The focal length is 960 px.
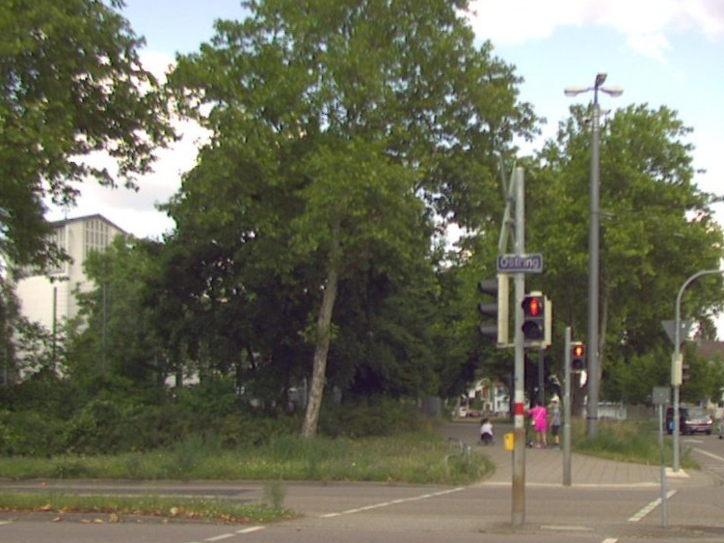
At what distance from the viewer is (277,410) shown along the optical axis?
1367 inches

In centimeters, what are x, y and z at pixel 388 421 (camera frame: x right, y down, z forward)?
(94, 518, 3378)

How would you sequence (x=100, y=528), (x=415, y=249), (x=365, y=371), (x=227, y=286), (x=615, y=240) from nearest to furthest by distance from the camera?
(x=100, y=528) → (x=415, y=249) → (x=227, y=286) → (x=615, y=240) → (x=365, y=371)

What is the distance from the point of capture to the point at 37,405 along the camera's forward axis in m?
30.9

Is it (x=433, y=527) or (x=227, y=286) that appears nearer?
(x=433, y=527)

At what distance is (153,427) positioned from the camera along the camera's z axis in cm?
2779

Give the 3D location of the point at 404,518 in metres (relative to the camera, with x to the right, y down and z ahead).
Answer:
(0.59, 3.28, 12.92)

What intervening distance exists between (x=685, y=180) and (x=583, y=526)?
27279 millimetres

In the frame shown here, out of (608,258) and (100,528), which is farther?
(608,258)

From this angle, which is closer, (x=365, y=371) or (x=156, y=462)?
(x=156, y=462)

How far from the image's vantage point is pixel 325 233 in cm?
2214

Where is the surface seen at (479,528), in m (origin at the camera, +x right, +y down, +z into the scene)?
(1.43, 3.01, 11.38)

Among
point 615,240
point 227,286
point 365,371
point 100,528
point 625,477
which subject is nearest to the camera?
point 100,528

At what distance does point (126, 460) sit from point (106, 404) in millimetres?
7338

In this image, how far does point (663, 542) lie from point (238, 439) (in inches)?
776

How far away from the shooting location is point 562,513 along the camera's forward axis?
1367 centimetres

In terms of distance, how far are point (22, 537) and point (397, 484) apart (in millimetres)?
10258

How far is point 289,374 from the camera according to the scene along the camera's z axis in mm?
36014

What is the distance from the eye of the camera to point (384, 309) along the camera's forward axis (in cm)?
3829

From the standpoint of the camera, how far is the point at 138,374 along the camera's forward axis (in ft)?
111

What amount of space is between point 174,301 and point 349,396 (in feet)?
32.3

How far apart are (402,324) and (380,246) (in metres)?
17.1

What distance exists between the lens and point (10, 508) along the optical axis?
12.1 m
